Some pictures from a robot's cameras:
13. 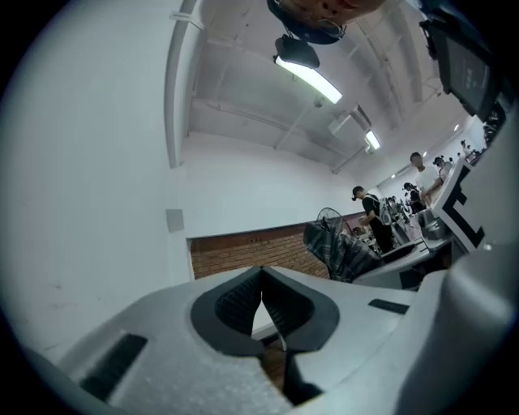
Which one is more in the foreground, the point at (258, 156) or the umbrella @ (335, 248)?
umbrella @ (335, 248)
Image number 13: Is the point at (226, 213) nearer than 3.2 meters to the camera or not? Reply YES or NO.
YES
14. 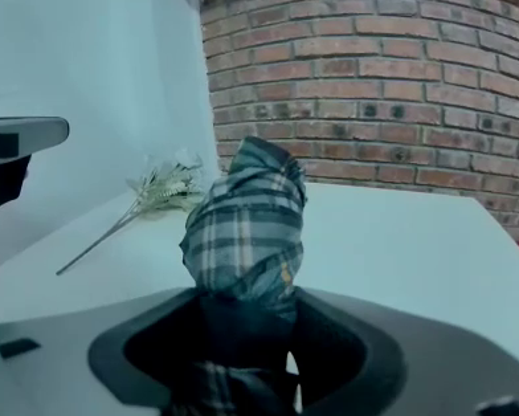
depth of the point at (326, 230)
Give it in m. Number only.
0.28
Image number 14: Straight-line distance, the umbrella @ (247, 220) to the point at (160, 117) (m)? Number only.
0.55
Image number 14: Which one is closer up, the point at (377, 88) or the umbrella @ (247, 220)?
umbrella @ (247, 220)
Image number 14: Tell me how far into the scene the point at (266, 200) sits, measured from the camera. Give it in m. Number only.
0.10
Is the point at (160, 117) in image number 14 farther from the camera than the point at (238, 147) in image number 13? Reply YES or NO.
NO
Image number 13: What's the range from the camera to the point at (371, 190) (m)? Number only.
3.94
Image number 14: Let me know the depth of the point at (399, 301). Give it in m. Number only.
0.18
